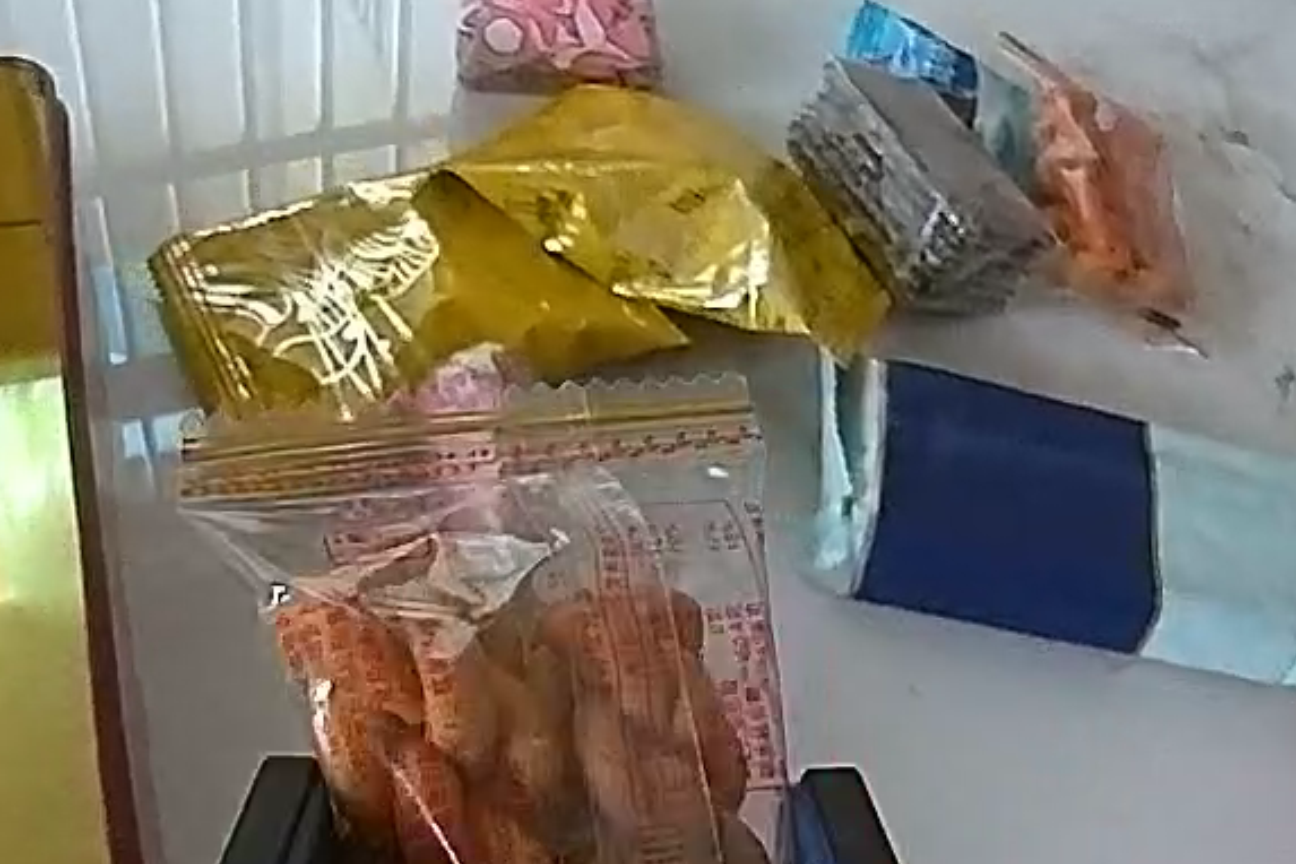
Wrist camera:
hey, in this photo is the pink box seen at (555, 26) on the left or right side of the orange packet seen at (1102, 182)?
left
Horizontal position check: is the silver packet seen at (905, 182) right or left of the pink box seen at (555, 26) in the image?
right
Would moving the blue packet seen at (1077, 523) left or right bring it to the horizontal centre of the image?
left
